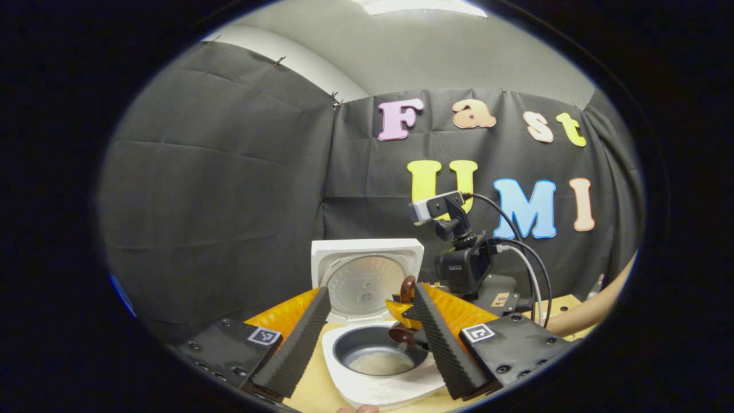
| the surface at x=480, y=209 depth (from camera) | 0.78m |
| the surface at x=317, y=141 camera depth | 1.07m |
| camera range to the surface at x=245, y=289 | 0.63m |
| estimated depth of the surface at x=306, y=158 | 0.99m |
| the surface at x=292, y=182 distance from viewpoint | 0.91m |
